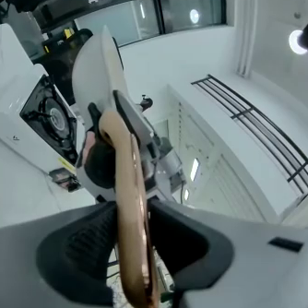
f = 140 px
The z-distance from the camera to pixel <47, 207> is 0.9ft.
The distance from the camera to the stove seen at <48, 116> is 0.9ft.
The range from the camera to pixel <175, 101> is 12.5ft.
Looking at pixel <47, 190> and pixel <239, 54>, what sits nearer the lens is pixel <47, 190>.
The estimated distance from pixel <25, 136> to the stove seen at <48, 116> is 0.3ft.
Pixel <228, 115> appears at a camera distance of 8.9ft.
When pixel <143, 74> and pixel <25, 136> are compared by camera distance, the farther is pixel <143, 74>.
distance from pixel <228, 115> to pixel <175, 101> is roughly 5.4ft
